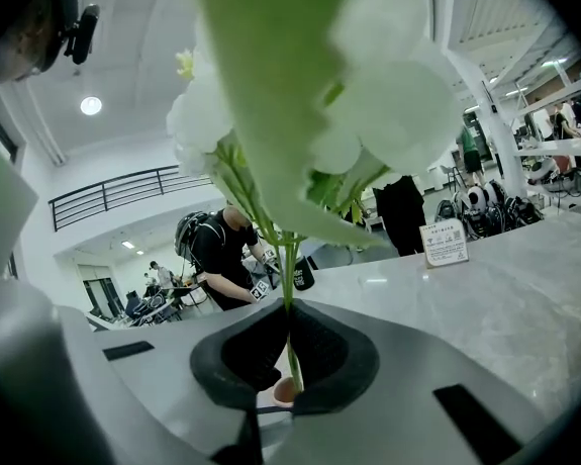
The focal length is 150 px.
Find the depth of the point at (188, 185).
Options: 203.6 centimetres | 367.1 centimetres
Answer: 367.1 centimetres
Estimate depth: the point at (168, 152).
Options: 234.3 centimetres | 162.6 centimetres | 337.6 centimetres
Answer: 337.6 centimetres
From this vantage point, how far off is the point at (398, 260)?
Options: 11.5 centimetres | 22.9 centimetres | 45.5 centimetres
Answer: 45.5 centimetres
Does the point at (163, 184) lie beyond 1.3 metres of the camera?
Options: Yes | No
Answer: Yes
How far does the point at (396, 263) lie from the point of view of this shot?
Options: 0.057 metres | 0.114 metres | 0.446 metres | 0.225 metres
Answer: 0.446 metres
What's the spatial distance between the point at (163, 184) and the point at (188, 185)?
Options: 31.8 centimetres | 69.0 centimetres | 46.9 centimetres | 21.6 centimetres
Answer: 69.0 centimetres
